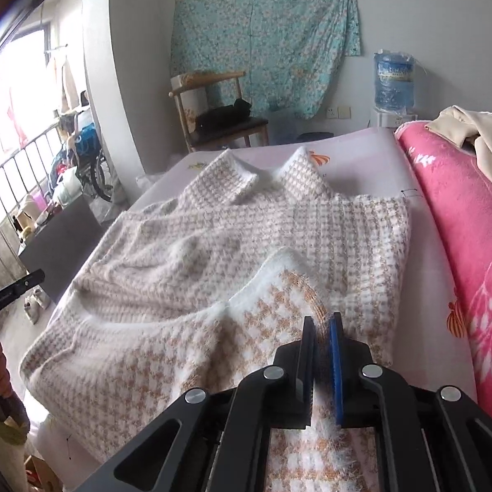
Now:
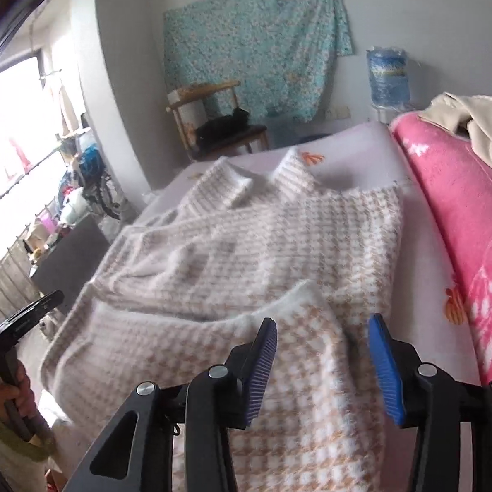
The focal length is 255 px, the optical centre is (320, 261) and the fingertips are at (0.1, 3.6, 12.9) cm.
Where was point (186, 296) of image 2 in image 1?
[189, 292]
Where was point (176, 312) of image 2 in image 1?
[178, 308]
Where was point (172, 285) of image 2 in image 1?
[175, 280]
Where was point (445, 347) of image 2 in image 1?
[444, 358]
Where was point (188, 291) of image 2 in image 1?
[192, 287]
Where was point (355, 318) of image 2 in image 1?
[366, 324]
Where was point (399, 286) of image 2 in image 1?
[405, 297]
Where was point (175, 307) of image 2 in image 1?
[177, 303]
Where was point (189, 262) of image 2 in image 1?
[193, 257]
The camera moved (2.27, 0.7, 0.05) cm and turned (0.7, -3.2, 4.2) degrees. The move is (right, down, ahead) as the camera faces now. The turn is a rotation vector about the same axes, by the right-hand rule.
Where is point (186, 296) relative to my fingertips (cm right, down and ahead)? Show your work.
Same point in image 1: (189, 292)
Lens distortion: too large to triangulate
Estimated depth ≈ 22.4 cm
Right of the camera ≈ -13.2 cm
Down from the camera ≈ 3.4 cm
From the fingertips = (right, down, depth) - fingertips = (-13.2, 3.4, 22.4) - (0.1, 3.6, 12.9) = (-13.3, -0.2, 9.5) cm
Between the fingers? no
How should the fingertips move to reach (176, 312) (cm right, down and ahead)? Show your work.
Same point in image 1: (178, 308)
Lens distortion: too large to triangulate
Estimated depth ≈ 21.6 cm
Right of the camera ≈ -13.9 cm
Down from the camera ≈ 4.9 cm
From the fingertips = (right, down, depth) - fingertips = (-13.9, 4.9, 21.6) - (0.1, 3.6, 12.9) = (-14.0, 1.3, 8.7) cm
Between the fingers? no
